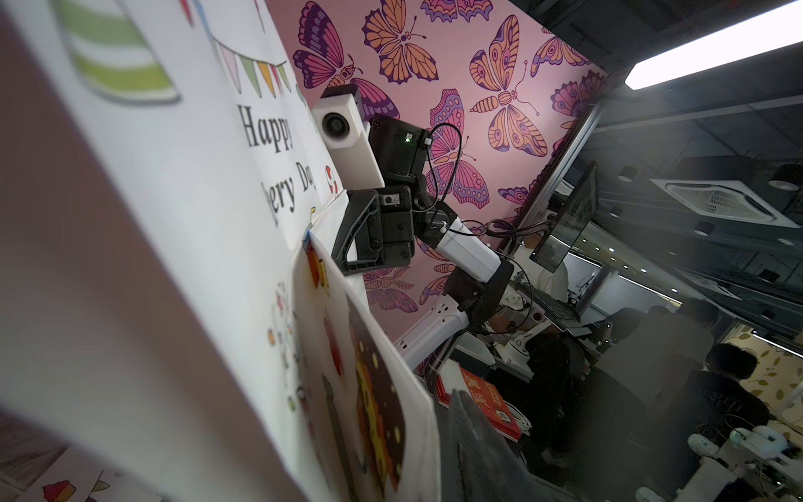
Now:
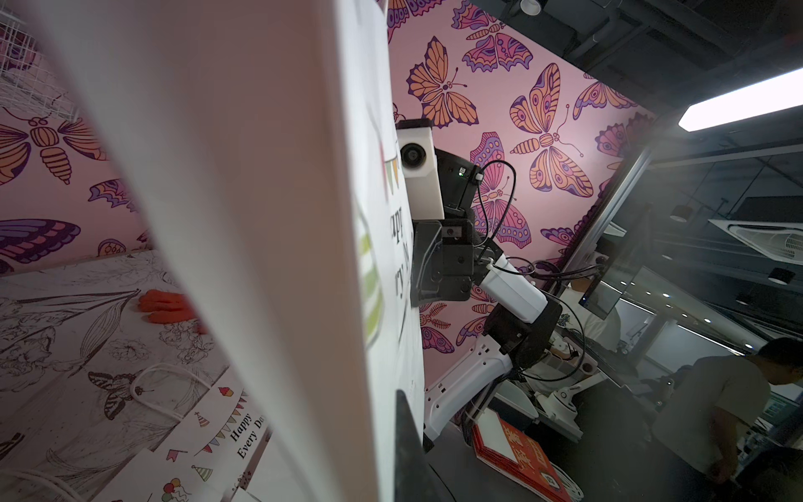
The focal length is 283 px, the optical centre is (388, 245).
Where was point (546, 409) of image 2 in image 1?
[503, 356]
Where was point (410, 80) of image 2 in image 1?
[366, 29]
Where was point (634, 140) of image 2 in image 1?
[586, 99]
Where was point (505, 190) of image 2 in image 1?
[464, 150]
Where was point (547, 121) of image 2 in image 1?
[506, 78]
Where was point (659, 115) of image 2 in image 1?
[609, 73]
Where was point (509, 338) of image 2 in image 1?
[466, 296]
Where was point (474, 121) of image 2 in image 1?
[434, 76]
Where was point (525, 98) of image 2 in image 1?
[484, 53]
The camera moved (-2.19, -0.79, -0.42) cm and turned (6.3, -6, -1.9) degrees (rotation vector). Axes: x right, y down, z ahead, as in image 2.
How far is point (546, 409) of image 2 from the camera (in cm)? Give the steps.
Same point in image 1: (503, 356)
Lens distortion: small, but non-square pixels can throw off triangulation
Depth by eye ≈ 115.0 cm
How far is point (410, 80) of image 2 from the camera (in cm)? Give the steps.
Same point in image 1: (366, 29)
Lens distortion: small, but non-square pixels can throw off triangulation
Depth by eye ≈ 71.7 cm
